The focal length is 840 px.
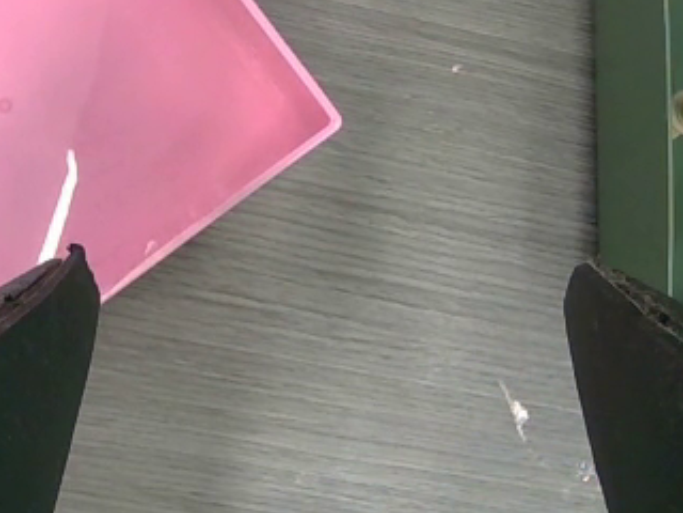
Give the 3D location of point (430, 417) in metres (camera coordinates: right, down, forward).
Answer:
(0.032, 0.057, 0.305)

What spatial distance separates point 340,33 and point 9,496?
21.5cm

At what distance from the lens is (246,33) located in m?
0.267

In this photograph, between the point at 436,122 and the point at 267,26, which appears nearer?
the point at 267,26

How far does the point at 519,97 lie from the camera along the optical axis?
0.299m

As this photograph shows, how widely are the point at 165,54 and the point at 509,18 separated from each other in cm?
12.3

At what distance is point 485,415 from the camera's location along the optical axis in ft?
1.006

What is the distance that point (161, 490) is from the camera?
29.9 centimetres

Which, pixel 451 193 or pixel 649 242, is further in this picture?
pixel 451 193

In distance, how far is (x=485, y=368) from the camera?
1.002ft

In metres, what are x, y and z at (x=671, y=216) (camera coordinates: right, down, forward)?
(0.098, -0.012, 0.247)

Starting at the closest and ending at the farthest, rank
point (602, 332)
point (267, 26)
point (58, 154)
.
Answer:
point (602, 332) < point (267, 26) < point (58, 154)

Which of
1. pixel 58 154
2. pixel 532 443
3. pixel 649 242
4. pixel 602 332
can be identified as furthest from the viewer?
pixel 532 443

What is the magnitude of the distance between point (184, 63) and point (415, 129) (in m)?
0.084

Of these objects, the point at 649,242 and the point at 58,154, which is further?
the point at 58,154

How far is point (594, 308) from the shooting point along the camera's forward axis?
0.138m

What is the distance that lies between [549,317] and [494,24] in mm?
108

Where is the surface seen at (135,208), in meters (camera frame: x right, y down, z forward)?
(-0.071, -0.017, 0.290)

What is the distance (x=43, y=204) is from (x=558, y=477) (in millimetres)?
206

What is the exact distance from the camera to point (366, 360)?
0.301 m

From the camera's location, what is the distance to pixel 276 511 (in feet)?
0.993

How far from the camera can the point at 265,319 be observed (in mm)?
298

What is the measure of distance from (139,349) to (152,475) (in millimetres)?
44
